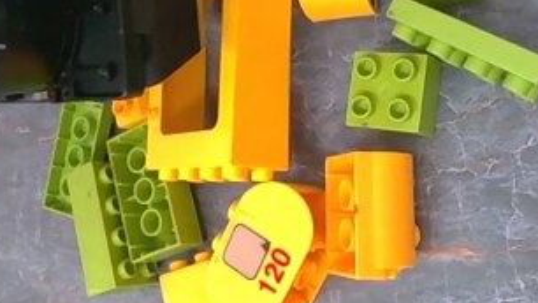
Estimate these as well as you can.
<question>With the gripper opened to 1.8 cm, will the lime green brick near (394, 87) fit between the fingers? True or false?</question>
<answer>false</answer>
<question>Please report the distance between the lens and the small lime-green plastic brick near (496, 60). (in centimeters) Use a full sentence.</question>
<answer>The range from the camera to the small lime-green plastic brick near (496, 60) is 24.3 cm.</answer>
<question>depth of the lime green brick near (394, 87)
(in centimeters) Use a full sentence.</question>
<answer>The lime green brick near (394, 87) sits 27.6 cm from the camera.</answer>
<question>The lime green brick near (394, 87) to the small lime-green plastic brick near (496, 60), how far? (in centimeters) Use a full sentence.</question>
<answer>In the real scene, the lime green brick near (394, 87) and the small lime-green plastic brick near (496, 60) are separated by 4.5 cm, point to point.</answer>
